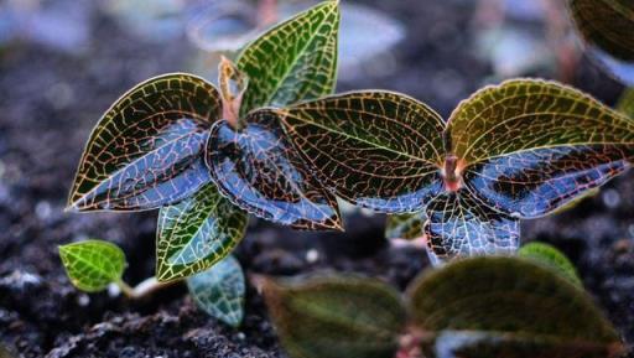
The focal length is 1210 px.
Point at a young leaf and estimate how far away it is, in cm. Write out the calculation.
Location: (372, 148)
Opposite edges: (279, 112), (440, 176)
Apparent size = sqrt((440 - 279)^2 + (176 - 112)^2) = 173 px
Physical size ≈ 4.0 cm
Depth = focal length * physical size / apparent size = 1210 * 4.0 / 173 = 28.0 cm
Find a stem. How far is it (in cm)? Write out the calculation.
Location: (144, 288)
Opposite edges: (121, 291), (178, 281)
Apparent size = sqrt((178 - 121)^2 + (291 - 281)^2) = 58 px
Physical size ≈ 1.5 cm
Depth = focal length * physical size / apparent size = 1210 * 1.5 / 58 = 31.3 cm
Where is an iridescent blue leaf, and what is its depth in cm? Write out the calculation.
Location: (147, 146)
Opposite edges: (76, 209), (211, 84)
Apparent size = sqrt((211 - 76)^2 + (209 - 84)^2) = 184 px
Physical size ≈ 4.3 cm
Depth = focal length * physical size / apparent size = 1210 * 4.3 / 184 = 28.3 cm
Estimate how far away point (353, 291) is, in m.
0.251
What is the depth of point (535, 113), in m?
0.276
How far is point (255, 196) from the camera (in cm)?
28.2
